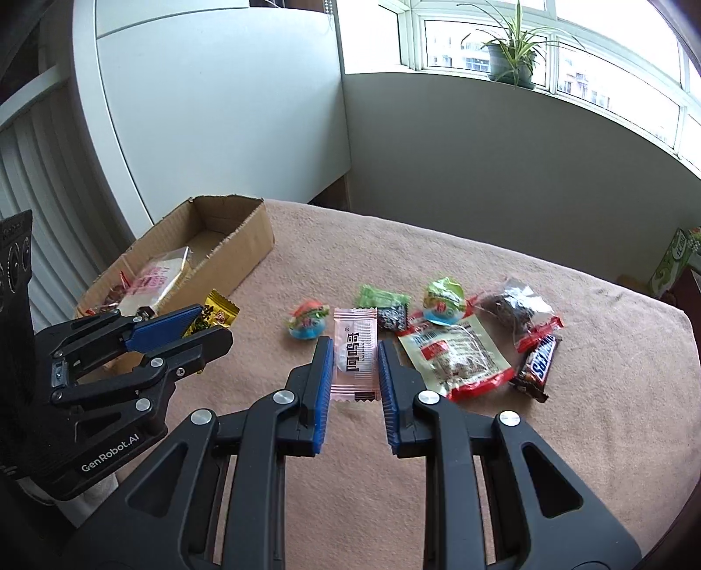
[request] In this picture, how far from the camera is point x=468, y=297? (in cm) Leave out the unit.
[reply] 25.1
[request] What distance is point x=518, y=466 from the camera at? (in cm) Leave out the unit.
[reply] 4.5
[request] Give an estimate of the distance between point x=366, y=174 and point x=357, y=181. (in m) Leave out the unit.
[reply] 0.046
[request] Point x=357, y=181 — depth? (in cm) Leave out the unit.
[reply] 86.1
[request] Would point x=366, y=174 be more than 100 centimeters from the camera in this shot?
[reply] No.
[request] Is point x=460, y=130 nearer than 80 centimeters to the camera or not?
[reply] Yes.
